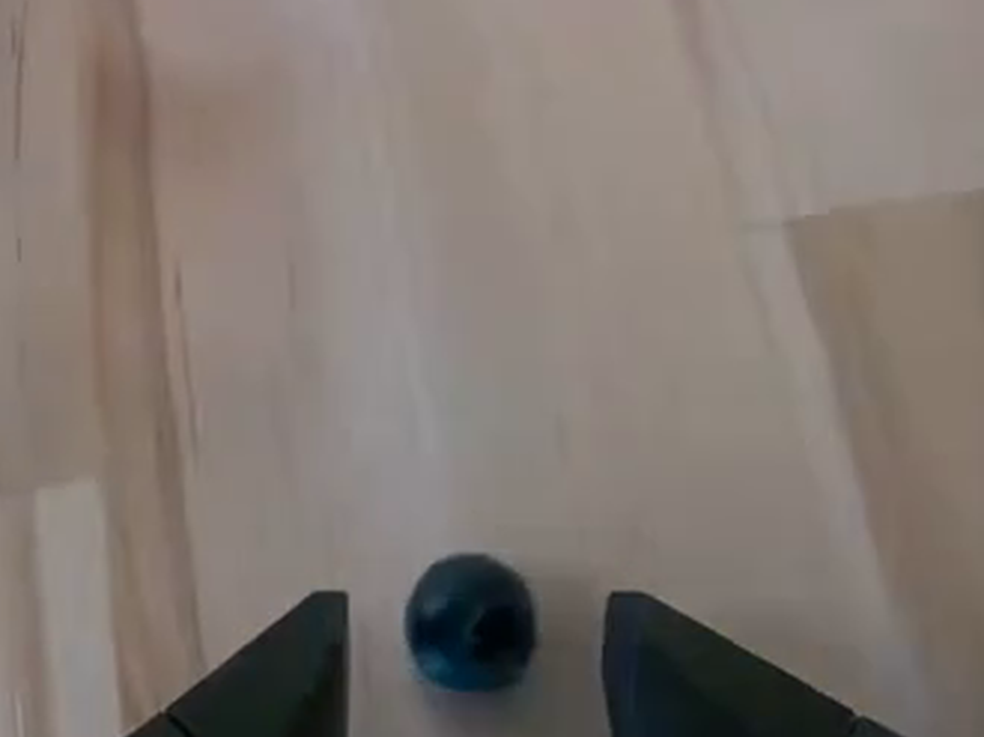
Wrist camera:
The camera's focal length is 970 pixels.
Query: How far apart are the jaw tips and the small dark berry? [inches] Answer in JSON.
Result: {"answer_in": 0.2}
